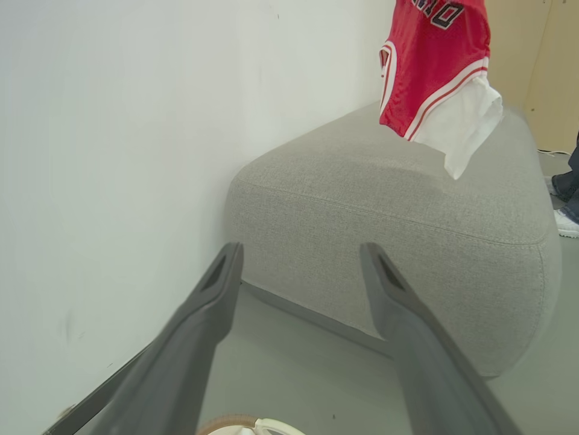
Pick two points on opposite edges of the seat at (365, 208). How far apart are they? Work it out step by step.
Real size ≈ 51.5 cm
Edge pixels: (237, 174), (561, 261)
Size in the image = √((561 - 237)² + (261 - 174)²) = 335 px
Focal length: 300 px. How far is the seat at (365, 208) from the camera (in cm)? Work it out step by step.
Depth = focal length · real size / size in the image = 300 · 51.5 / 335 = 46.1 cm
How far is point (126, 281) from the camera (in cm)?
49.0
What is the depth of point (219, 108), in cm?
55.1
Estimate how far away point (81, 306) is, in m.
0.436
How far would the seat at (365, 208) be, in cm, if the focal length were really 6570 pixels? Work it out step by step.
Depth = focal length · real size / size in the image = 6570 · 51.5 / 335 = 1010.0 cm
